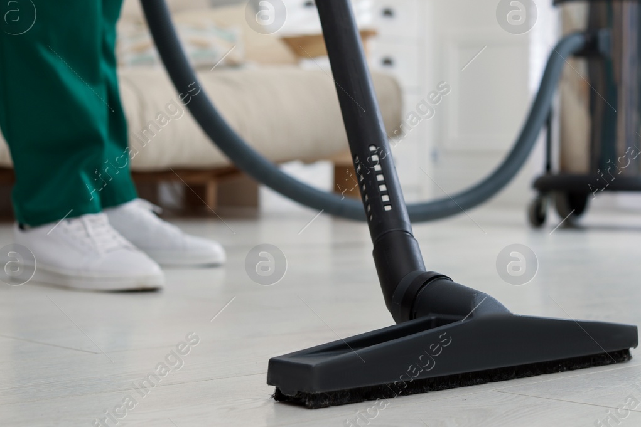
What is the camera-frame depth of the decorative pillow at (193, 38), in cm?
311.1
